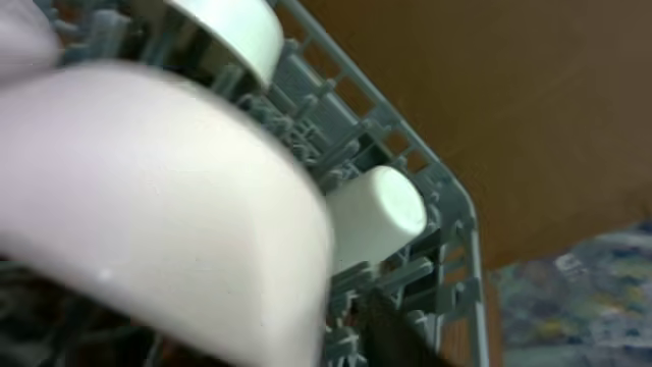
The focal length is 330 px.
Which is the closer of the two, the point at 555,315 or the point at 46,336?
the point at 46,336

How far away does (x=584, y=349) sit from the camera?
0.560 metres

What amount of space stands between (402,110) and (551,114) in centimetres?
19.4

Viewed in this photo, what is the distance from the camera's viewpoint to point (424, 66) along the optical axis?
465 millimetres

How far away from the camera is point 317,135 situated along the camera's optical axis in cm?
38.7

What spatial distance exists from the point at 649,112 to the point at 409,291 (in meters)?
0.365

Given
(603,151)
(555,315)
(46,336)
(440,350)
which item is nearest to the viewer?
(46,336)

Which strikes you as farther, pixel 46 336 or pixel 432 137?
pixel 432 137

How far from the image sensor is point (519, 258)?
53.1 centimetres

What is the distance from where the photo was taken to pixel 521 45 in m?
0.413

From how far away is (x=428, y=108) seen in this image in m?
0.485

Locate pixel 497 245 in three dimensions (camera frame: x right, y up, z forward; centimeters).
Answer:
(28.3, -10.2, 53.3)

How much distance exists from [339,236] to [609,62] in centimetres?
40.1

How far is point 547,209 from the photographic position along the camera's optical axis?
19.08 inches

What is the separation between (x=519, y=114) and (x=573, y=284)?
298 mm

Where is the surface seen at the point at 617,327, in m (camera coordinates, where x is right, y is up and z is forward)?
(0.473, -0.233, 0.526)

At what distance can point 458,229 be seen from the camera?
0.364 m

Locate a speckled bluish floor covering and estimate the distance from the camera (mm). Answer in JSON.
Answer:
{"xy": [581, 296], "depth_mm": 526}
